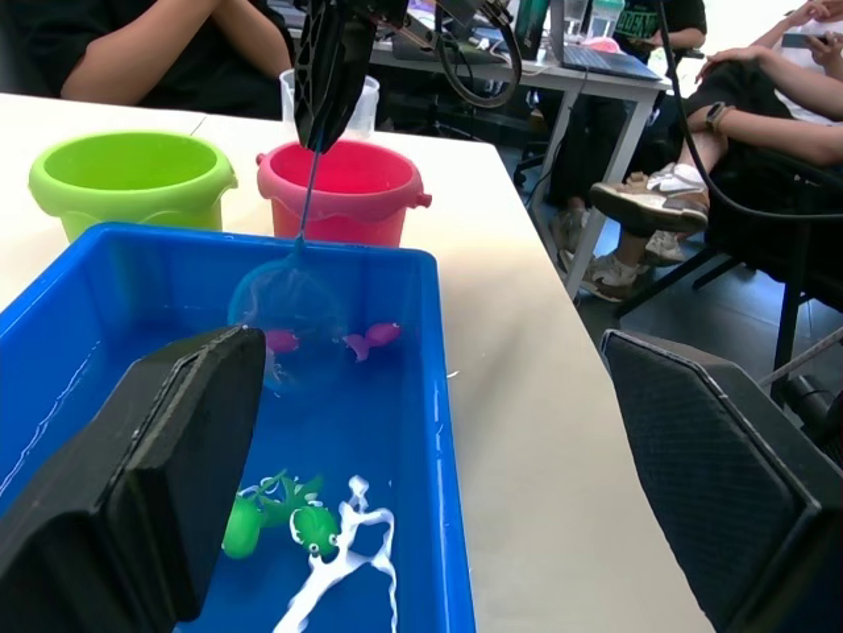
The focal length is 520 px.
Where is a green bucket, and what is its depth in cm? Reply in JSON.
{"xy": [98, 168], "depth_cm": 35.5}
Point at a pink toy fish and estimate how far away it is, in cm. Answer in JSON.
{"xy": [382, 335], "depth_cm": 32.5}
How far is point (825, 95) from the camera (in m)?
1.055
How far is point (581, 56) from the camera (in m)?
1.180
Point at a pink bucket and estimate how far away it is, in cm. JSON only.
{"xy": [370, 172], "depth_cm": 40.6}
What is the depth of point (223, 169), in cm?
33.9
